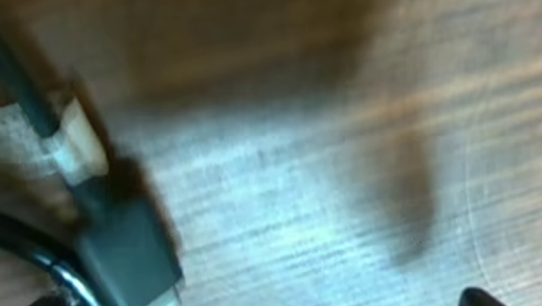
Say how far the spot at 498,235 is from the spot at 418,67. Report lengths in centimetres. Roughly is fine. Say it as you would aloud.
Four centimetres.
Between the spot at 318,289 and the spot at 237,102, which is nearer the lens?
The spot at 237,102.
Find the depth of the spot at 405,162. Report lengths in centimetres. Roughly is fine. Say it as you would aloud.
Nine centimetres.
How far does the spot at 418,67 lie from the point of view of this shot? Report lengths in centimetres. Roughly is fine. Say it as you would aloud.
Eight centimetres.
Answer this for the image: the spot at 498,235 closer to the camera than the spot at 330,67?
No.
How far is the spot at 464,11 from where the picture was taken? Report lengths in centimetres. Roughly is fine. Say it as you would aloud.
Eight centimetres.
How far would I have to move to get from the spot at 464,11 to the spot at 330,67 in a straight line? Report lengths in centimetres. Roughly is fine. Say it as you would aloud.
Two centimetres.
